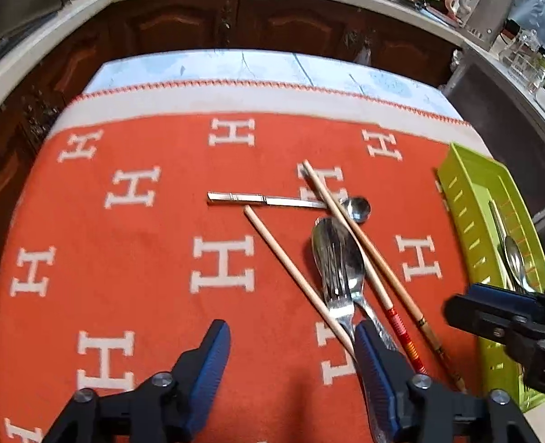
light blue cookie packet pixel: light blue cookie packet not visible
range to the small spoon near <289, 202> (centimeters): 23.9
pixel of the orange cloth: <117, 293>
